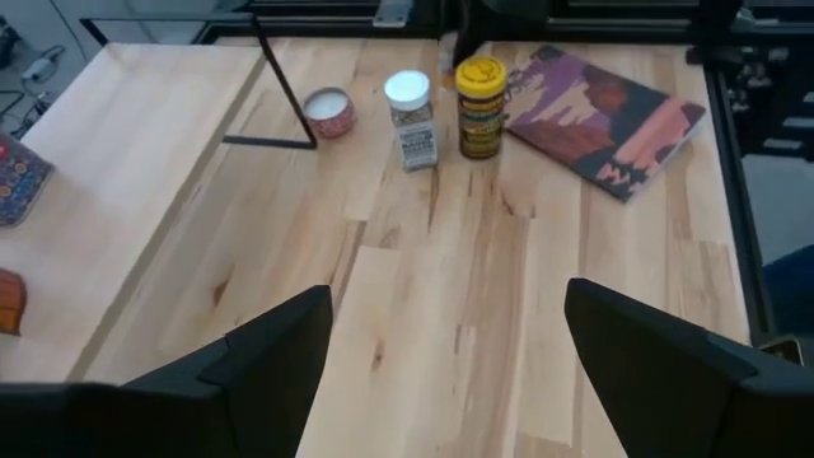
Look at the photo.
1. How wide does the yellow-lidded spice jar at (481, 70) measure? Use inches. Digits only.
1.8
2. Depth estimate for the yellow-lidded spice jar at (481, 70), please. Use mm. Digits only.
397
